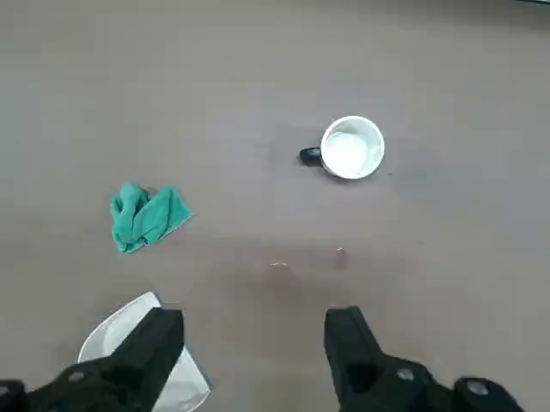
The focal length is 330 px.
Prompt: Planning a pinch grasp on the green cloth: how wide is it?
Response: Roughly 125 mm.

Prompt: In this picture, how far from the camera is the green cloth?
Response: Roughly 566 mm.

